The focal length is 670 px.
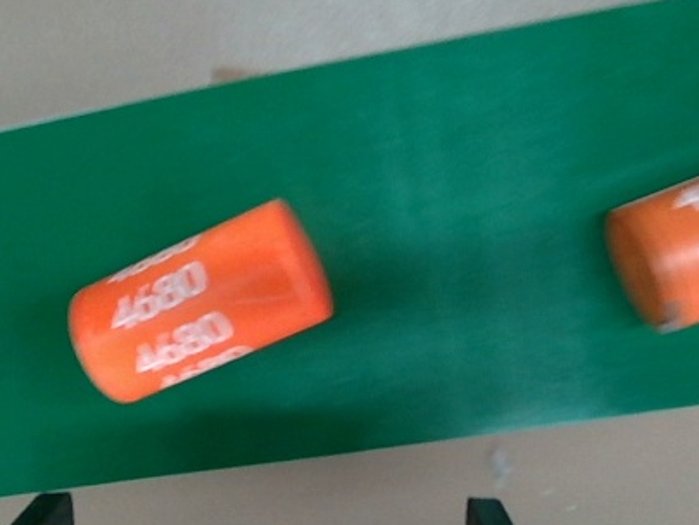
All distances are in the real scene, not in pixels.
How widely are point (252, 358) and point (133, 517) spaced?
15.8 cm

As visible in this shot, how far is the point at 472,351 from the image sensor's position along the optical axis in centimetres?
25.5

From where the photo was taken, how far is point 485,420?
259 millimetres

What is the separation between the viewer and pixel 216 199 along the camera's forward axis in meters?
0.248

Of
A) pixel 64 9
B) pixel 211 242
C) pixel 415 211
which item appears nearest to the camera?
pixel 211 242

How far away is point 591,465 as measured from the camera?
1.106 ft

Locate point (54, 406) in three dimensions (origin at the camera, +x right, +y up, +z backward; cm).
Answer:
(-12.0, -5.9, -26.5)

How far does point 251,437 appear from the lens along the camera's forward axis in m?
0.264

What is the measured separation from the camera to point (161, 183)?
0.812 ft

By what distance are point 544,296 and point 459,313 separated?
1.24 inches

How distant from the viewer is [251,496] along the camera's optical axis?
34.8 cm

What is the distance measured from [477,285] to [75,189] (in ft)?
0.511

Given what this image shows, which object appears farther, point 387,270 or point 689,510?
point 689,510

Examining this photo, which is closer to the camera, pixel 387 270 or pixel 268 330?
pixel 268 330

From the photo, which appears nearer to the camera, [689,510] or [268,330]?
[268,330]

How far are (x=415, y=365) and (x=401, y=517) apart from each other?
0.130 meters

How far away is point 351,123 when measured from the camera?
0.241 metres

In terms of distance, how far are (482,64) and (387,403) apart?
13.0 centimetres

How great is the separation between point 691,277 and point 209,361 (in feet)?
0.510

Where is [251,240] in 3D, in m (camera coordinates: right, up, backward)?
(-0.032, 0.007, -0.216)

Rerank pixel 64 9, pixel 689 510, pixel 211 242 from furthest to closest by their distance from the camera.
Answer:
pixel 689 510
pixel 64 9
pixel 211 242

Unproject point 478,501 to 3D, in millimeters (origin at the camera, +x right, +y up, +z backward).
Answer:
(28, -52, -146)

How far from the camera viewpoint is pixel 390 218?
247 millimetres
